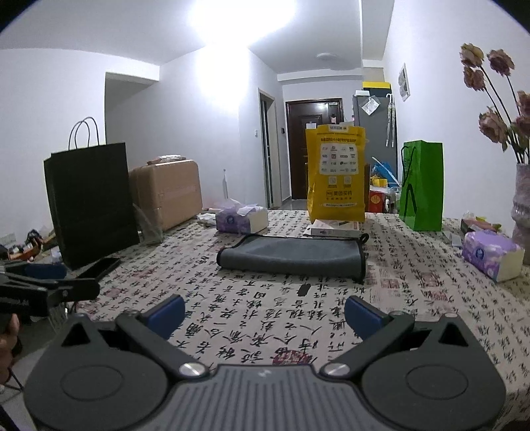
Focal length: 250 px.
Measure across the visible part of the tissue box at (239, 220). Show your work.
Physical size ≈ 15.8 cm
Opposite edges: (216, 222), (267, 218)
Apparent size = √((267 - 216)² + (222 - 218)²) = 51 px
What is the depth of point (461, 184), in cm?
98.3
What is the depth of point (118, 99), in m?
3.255
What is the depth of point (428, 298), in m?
0.328
